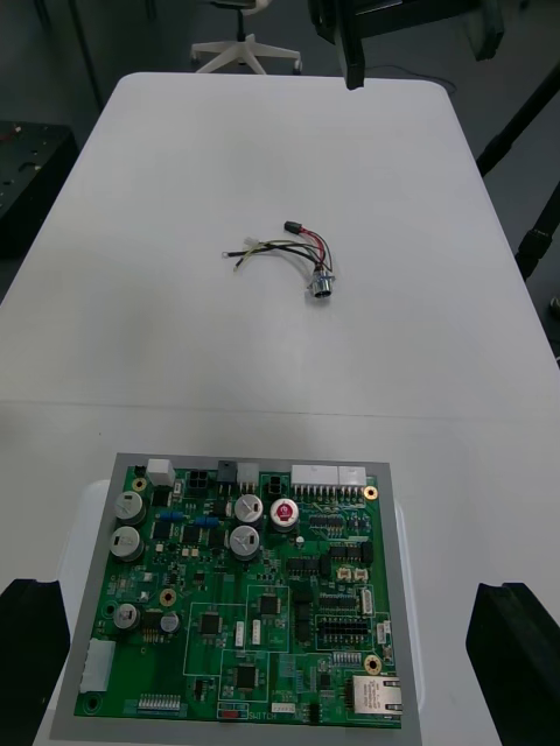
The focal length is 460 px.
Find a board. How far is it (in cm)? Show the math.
Pixel: (312, 620)
Opposite edges: (101, 587), (388, 597)
Apparent size = √((388 − 101)² + (597 − 587)²) = 287 px
Real size ≈ 17.2 cm
Depth = focal length × real size ÷ apparent size = 460 × 17.2 ÷ 287 = 27.6 cm
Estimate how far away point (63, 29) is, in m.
2.96
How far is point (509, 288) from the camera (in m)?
0.65
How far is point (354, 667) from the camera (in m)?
0.25
